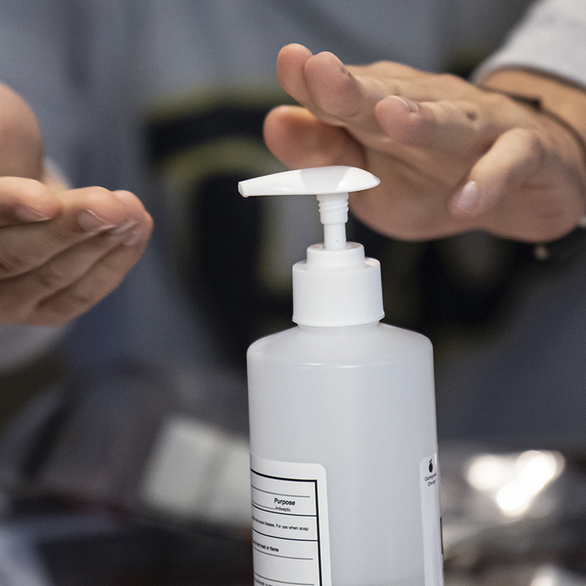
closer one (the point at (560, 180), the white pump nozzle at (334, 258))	The white pump nozzle at (334, 258).
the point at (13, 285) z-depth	44 cm.
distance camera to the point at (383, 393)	39 cm.
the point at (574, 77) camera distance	55 cm.
